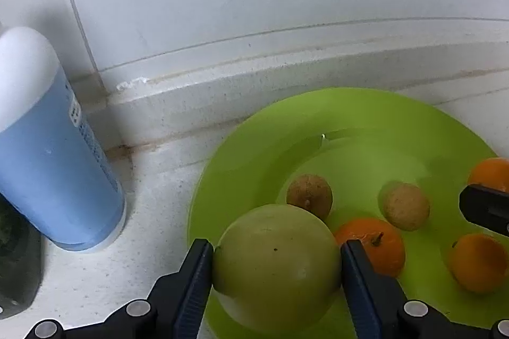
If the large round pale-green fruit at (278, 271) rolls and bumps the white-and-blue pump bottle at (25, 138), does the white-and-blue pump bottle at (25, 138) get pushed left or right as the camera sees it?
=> left
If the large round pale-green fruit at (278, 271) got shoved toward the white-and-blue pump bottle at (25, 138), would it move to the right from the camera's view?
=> no
